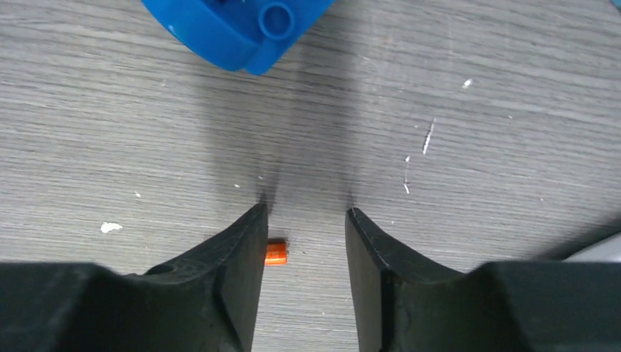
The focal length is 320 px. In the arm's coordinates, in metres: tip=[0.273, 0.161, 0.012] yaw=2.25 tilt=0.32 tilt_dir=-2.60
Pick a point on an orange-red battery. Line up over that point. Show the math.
Orange-red battery: at (277, 248)
Where the gripper would land: (305, 208)
Offset right in the image ≈ -0.014 m
Offset up in the image ≈ -0.024 m
Image right, in the arm's axes = (cos(yaw), sin(yaw)) = (cos(2.25), sin(2.25)) = (-0.628, 0.778)
Image up, in the arm's axes = (-sin(yaw), cos(yaw)) = (-0.778, -0.628)
Move = offset right · image right + offset up · image up = -0.014 · (-0.628, 0.778) + (-0.024) · (-0.778, -0.628) = (0.027, 0.004) m
Target = tip + move = (0.273, 0.161) + (0.027, 0.004) = (0.300, 0.165) m
Distance to move = √(0.027² + 0.004²) = 0.027 m
Lined up already (within 0.02 m)? 0.027 ≥ 0.02, so no
